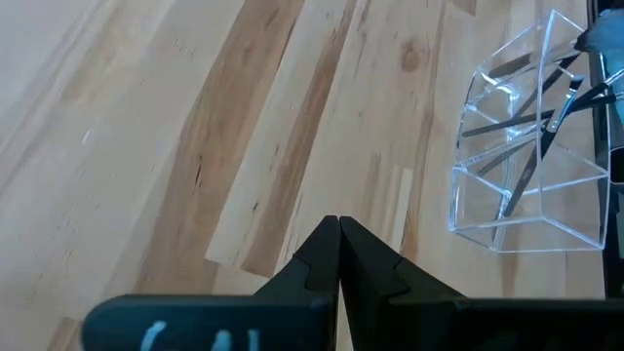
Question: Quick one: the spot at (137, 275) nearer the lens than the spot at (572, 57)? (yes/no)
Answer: Yes

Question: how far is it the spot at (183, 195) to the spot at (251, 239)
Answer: Estimated: 2.0 inches.

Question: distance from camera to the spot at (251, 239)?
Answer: It's roughly 8.1 inches from the lens.

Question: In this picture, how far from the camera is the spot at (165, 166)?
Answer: Close to 7.9 inches.

